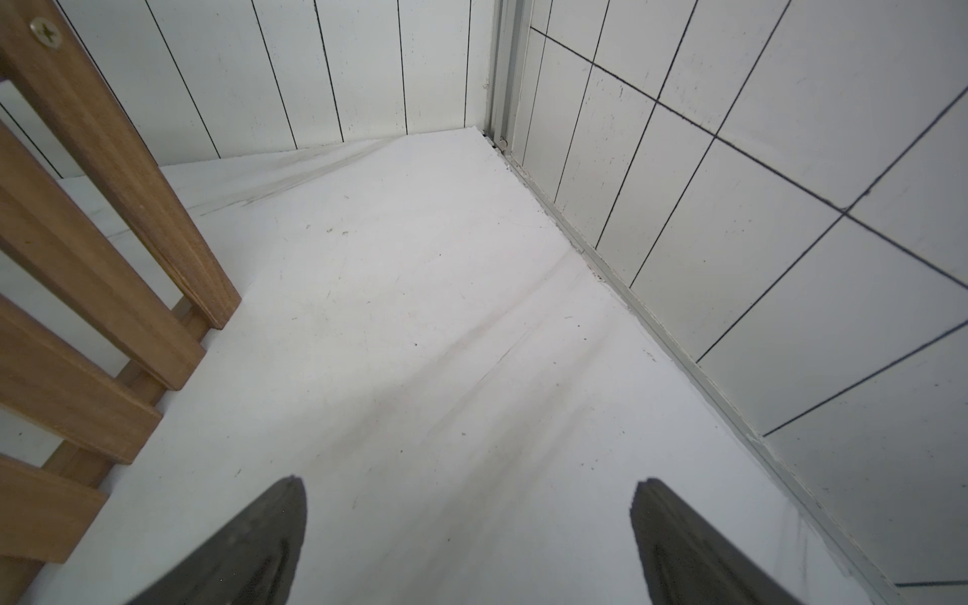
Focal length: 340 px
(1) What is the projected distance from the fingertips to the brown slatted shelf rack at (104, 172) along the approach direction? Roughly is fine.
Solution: 0.08m.
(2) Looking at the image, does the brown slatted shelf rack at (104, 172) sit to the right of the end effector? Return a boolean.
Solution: False
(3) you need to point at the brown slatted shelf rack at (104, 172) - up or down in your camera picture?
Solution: Up.
